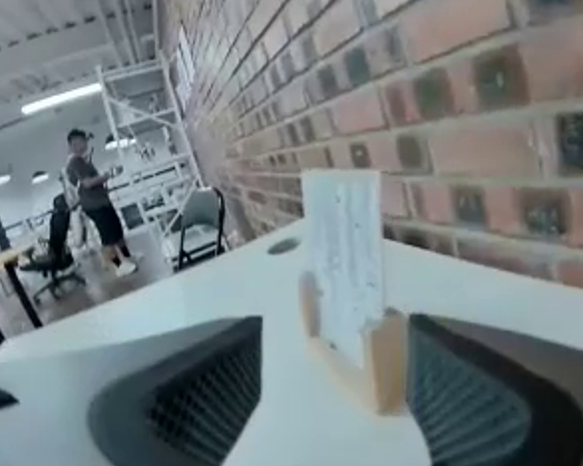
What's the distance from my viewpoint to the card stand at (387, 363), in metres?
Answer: About 0.168 m.
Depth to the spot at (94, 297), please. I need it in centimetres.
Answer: About 285.5 cm.
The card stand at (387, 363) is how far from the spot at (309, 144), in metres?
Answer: About 0.436 m.
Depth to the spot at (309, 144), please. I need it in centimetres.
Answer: About 53.2 cm.
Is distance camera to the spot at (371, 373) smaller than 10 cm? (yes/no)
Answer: No.
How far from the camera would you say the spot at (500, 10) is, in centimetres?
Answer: About 14.7 cm.
